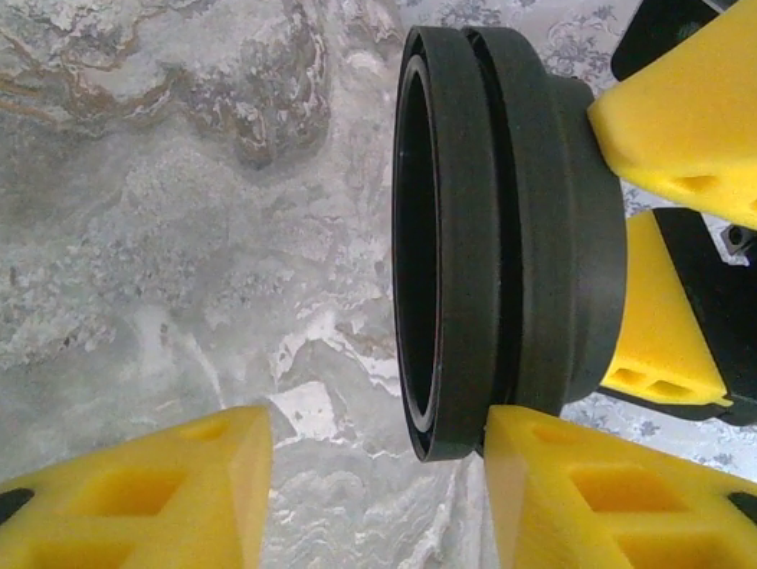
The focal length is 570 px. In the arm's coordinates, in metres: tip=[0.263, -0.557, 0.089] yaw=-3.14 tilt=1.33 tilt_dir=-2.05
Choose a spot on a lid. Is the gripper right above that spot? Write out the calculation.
Lid: pixel (507, 239)
Spot straight below the gripper: (377, 436)
Offset right in the image ≈ -0.012 m (measured in the arm's xy plane; from this camera angle, the point appears right of the landing spot)
Offset up in the image ≈ 0.023 m
Image right, in the arm's axes = (cos(yaw), sin(yaw)) = (cos(-3.14), sin(-3.14)) = (-1.000, -0.002)
Image up, in the arm's axes = (-sin(yaw), cos(yaw)) = (0.002, -1.000)
Move = offset right * image right + offset up * image up = -0.012 * (-1.000, -0.002) + 0.023 * (0.002, -1.000) = (0.012, -0.023) m
Goal = tip + move = (0.263, -0.557) + (0.012, -0.023) = (0.275, -0.580) m
Length of the move = sqrt(0.012^2 + (-0.023)^2) = 0.026 m
Lined up (within 0.02 m)? 0.026 >= 0.02, so no
